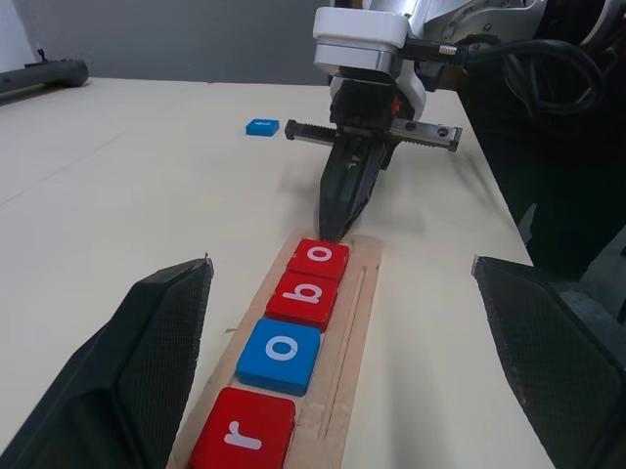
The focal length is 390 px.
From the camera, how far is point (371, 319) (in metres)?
0.199

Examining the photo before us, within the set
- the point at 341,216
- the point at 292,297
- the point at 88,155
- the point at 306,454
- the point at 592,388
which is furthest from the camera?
the point at 88,155

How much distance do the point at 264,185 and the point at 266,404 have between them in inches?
8.25

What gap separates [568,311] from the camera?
68 mm

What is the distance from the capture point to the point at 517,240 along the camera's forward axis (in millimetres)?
253

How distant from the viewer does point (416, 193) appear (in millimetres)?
305

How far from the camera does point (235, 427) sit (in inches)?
5.07

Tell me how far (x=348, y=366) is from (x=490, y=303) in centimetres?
7.6

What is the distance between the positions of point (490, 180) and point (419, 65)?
0.443 feet

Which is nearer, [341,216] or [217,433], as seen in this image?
[217,433]

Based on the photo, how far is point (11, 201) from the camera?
0.301 m

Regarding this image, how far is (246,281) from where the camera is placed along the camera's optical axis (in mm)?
222

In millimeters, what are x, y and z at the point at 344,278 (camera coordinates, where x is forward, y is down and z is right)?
(199, 21, 17)

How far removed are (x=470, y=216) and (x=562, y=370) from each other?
0.227 m

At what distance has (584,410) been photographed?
0.063 metres

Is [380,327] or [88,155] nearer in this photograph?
[380,327]

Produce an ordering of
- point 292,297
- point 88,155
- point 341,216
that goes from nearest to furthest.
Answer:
point 292,297 < point 341,216 < point 88,155

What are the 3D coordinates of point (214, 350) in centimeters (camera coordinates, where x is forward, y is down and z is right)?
(18.2, 5.4, -4.6)

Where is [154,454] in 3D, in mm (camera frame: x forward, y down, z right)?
(65, 38, -27)

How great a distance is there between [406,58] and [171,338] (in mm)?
183

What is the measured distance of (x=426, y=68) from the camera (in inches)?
9.61

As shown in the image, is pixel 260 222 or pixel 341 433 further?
pixel 260 222

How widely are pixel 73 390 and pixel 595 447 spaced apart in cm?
8.3
